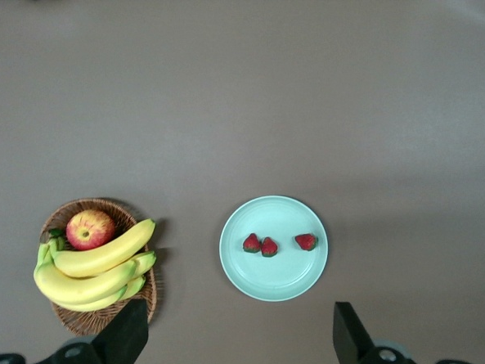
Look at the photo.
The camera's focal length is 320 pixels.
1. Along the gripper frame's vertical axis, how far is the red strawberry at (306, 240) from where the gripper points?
Move the gripper 4.8 cm down.
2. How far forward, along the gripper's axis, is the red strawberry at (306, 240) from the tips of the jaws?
Around 41.0 cm to go.
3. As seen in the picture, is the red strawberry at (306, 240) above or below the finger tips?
In the picture, the red strawberry at (306, 240) is above the finger tips.
